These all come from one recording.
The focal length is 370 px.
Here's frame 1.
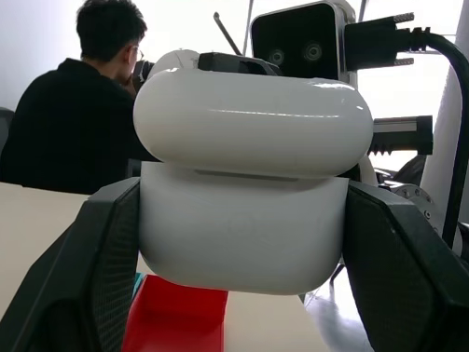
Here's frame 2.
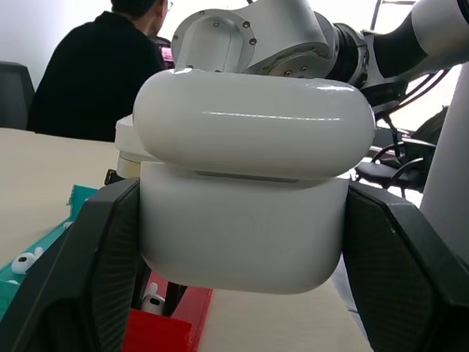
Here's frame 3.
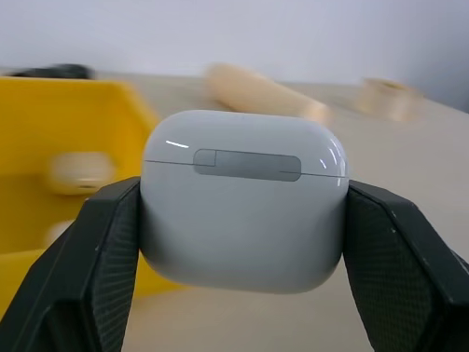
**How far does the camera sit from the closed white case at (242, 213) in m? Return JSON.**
{"answer_m": 0.088}

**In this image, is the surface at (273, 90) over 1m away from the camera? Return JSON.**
{"answer": false}

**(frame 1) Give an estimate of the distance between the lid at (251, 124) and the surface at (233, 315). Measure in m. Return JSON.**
{"answer_m": 0.367}

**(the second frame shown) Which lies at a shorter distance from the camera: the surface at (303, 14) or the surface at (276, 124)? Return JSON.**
{"answer": "surface at (276, 124)"}

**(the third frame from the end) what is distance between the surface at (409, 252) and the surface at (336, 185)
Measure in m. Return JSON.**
{"answer_m": 0.026}

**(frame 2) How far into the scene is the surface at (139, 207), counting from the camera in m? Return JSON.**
{"answer_m": 0.089}

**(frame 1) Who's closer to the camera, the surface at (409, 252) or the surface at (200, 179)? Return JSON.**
{"answer": "surface at (409, 252)"}

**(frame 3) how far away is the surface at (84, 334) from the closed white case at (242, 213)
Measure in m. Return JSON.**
{"answer_m": 0.043}

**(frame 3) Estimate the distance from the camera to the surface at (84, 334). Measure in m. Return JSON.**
{"answer_m": 0.059}

